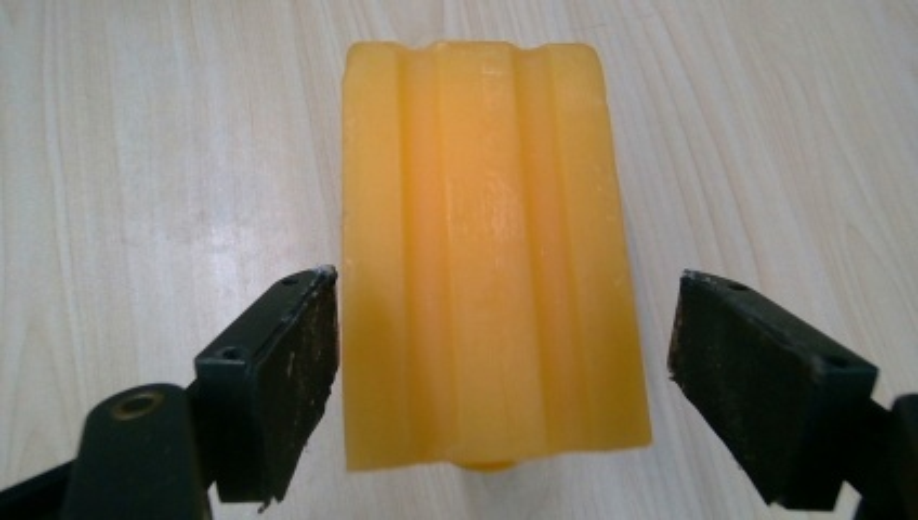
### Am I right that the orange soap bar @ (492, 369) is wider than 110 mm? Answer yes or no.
No

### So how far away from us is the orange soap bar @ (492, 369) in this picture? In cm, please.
Approx. 10.9 cm

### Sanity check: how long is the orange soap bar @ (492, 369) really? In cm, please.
Approx. 10.7 cm

